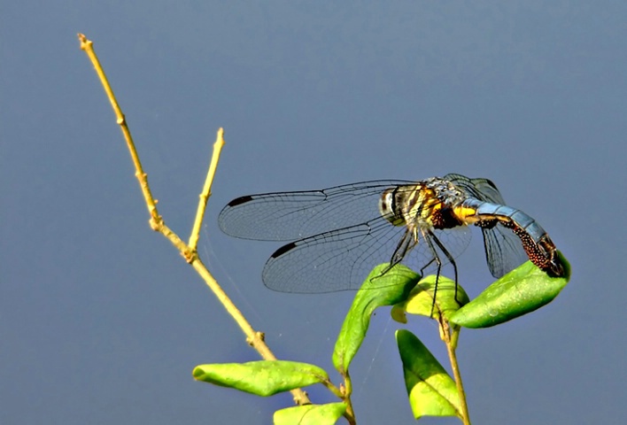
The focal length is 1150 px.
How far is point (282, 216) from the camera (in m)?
0.20
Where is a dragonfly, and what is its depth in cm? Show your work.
Location: (385, 229)
Edges: (226, 232), (542, 229)
Span in pixels = sqrt((542 - 226)^2 + (232 - 229)^2) = 316 px
Physical span: about 5.3 cm
Distance = focal length * physical span / span in pixels = 1150 * 5.3 / 316 = 19.3 cm
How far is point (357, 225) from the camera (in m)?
0.20
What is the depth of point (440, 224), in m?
0.18
